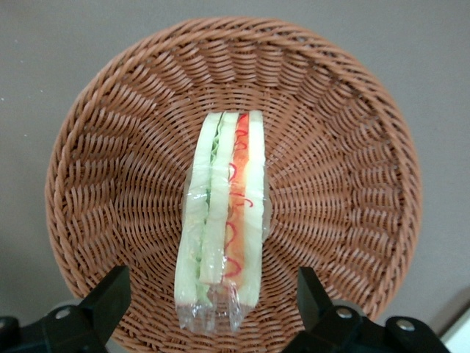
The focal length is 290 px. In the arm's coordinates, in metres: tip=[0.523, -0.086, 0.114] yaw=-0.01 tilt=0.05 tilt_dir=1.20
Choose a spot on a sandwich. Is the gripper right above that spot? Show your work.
Sandwich: pixel (223, 221)
Spot straight below the gripper: (215, 271)
Gap right in the picture ≈ 0.005 m
Gap up in the picture ≈ 0.026 m
Picture right, in the arm's axes = (cos(yaw), sin(yaw)) = (cos(-0.01), sin(-0.01)) = (1.000, -0.010)
Picture up, in the arm's axes = (-sin(yaw), cos(yaw)) = (0.010, 1.000)
Move = gap right × picture right + gap up × picture up = 0.005 × (1.000, -0.010) + 0.026 × (0.010, 1.000) = (0.005, 0.026) m
Goal = tip + move = (0.523, -0.086) + (0.005, 0.026) = (0.528, -0.060) m
Distance to move = √(0.005² + 0.026²) = 0.026 m
Lined up (within 0.02 m)? 0.026 ≥ 0.02, so no
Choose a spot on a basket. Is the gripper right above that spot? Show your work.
Basket: pixel (109, 183)
Spot straight below the gripper: (215, 271)
Gap right in the picture ≈ -0.100 m
Gap up in the picture ≈ 0.039 m
Picture right, in the arm's axes = (cos(yaw), sin(yaw)) = (cos(-0.01), sin(-0.01)) = (1.000, -0.010)
Picture up, in the arm's axes = (-sin(yaw), cos(yaw)) = (0.010, 1.000)
Move = gap right × picture right + gap up × picture up = -0.100 × (1.000, -0.010) + 0.039 × (0.010, 1.000) = (-0.100, 0.040) m
Goal = tip + move = (0.523, -0.086) + (-0.100, 0.040) = (0.423, -0.046) m
Distance to move = √((-0.100)² + 0.040²) = 0.108 m
Lined up (within 0.02 m)? 0.108 ≥ 0.02, so no
